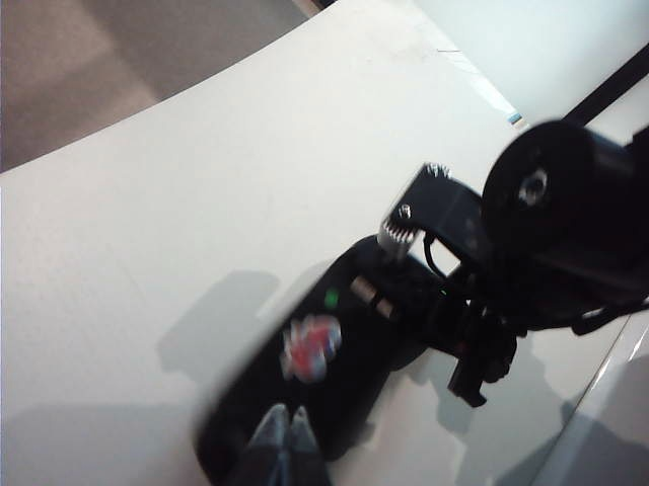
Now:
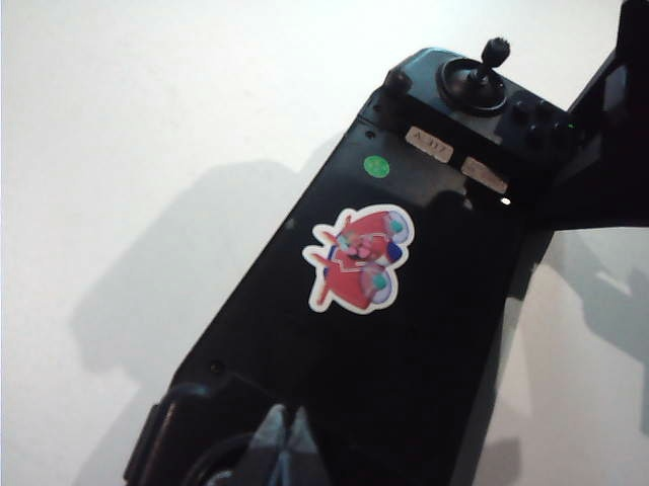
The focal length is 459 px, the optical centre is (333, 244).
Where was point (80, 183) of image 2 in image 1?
[202, 257]
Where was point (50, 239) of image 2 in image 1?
[183, 279]
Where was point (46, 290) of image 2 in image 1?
[176, 301]
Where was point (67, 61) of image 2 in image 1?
[213, 193]
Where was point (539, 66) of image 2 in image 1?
hidden
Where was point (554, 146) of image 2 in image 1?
[427, 303]
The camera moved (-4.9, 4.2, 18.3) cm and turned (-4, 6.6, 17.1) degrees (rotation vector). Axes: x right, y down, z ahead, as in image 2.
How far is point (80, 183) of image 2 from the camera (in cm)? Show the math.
In image 1: (202, 257)
Lens distortion: small
Without the rotation = (202, 257) rotated by (4, -6.6, -17.1) degrees = (149, 273)
Disparity in y = 273 − 183 = 90 px
Pixels from centre = 273 − 244 = 29 px
Depth = (focal length × move down − pixels from centre × move ahead) / disparity = (459 × 4.2 − 29 × 18.3) / 90 = (1927.8 − 530.7) / 90 = 1397.1 / 90 = 15.5 cm
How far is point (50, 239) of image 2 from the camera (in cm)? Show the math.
In image 1: (183, 279)
Lens distortion: small
Without the rotation = (183, 279) rotated by (4, -6.6, -17.1) degrees = (137, 300)
Disparity in x = 137 − 50 = 87 px
Pixels from centre = 137 − 333 = -196 px
Depth = (focal length × move right − pixels from centre × move ahead) / disparity = (459 × (-4.9) − (-196) × 18.3) / 87 = (-2249.1 − (-3586.8)) / 87 = 1337.7 / 87 = 15.4 cm
